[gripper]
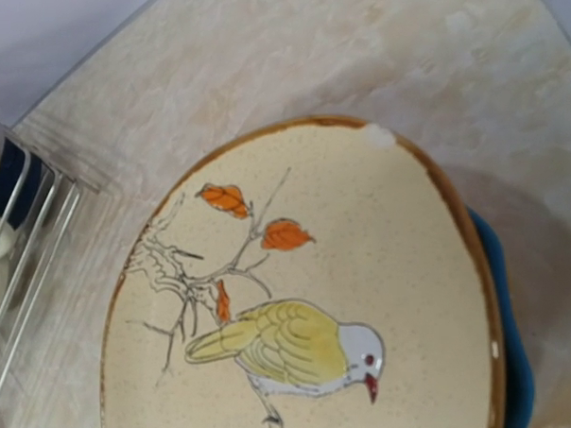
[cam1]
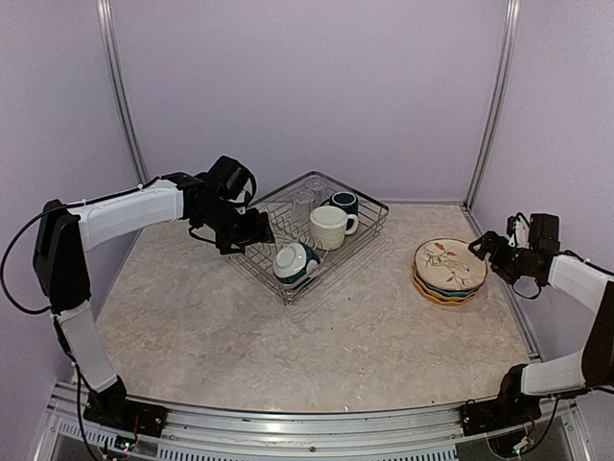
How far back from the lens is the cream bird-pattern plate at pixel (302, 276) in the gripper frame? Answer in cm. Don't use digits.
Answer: Nineteen centimetres
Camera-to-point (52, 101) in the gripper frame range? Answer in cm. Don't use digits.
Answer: Forty-nine centimetres
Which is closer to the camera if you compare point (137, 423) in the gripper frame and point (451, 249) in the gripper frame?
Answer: Point (451, 249) in the gripper frame
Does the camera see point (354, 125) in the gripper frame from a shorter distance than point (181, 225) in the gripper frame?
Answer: Yes
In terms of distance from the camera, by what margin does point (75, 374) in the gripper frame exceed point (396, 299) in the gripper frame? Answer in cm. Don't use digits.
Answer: Eighteen centimetres
